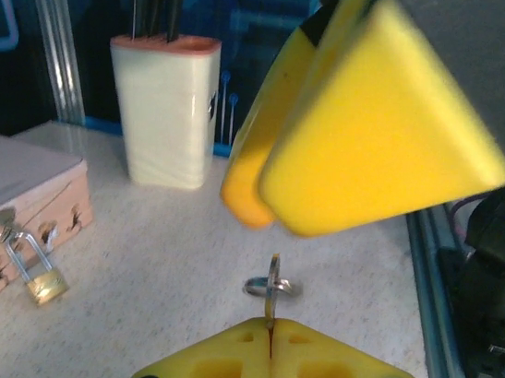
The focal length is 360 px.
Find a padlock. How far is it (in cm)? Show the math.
Position in the image: (49, 285)
Endpoints: (2, 209), (53, 297)
Apparent span = sqrt((53 - 2)^2 + (297 - 209)^2) = 102 px
Actual span: about 9.5 cm
Distance from the camera = focal length * actual span / apparent span = 360 * 9.5 / 102 = 33.5 cm
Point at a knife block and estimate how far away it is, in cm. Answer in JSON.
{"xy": [166, 80], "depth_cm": 46.4}
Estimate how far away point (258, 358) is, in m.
0.070
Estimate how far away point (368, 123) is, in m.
0.055
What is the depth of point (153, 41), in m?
0.480
